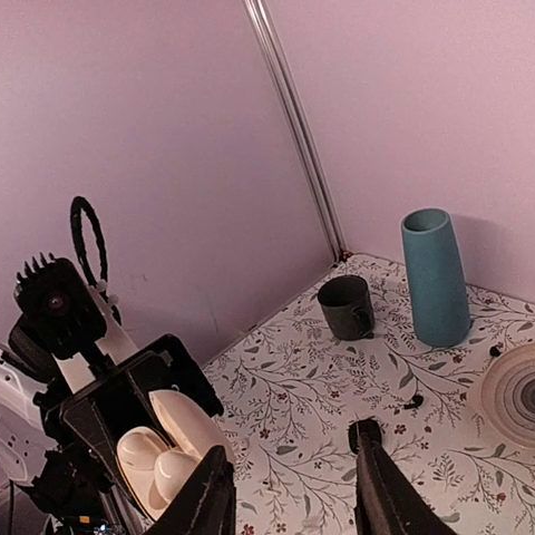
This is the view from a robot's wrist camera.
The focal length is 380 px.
Question: Looking at this photo's reflection in a mirror, which side of the picture is the teal vase on, left or right?
(1) right (2) left
Answer: (2)

Question: Taking error as where the robot ended minus where it should be, in image x increasing rightward: if it should be at the teal vase but ended at the dark mug, is the error positive or negative?
(1) negative (2) positive
Answer: (1)

